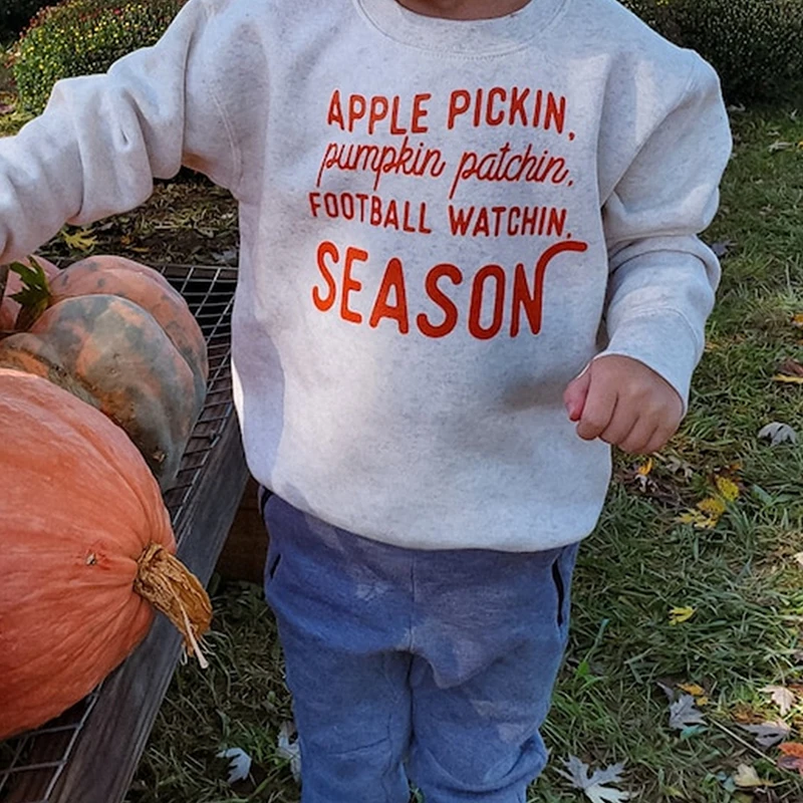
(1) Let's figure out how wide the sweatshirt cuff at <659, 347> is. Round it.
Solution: 6 centimetres
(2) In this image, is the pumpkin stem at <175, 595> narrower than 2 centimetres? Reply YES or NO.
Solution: NO
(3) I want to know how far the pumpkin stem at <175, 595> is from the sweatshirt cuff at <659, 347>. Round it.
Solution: Around 38 centimetres, point to point.
